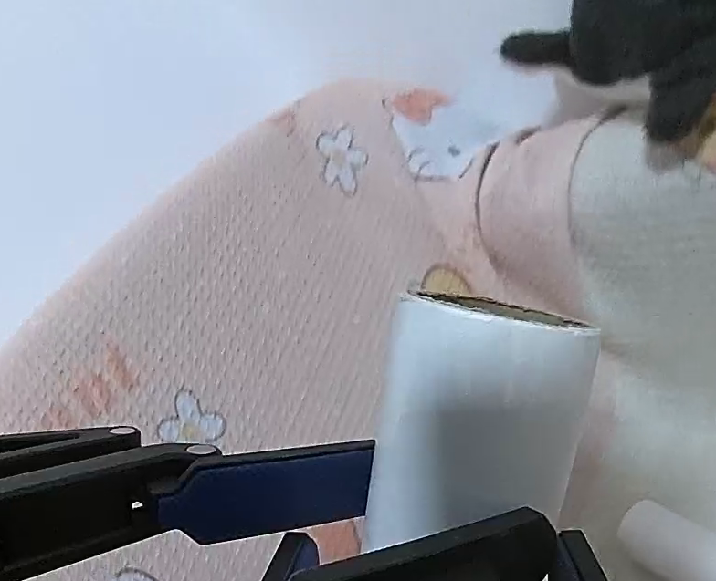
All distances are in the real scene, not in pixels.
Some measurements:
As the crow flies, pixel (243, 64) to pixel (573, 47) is 0.372 meters.
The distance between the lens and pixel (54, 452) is 0.099 meters.
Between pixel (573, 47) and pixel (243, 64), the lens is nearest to pixel (573, 47).
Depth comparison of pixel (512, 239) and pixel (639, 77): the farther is pixel (512, 239).
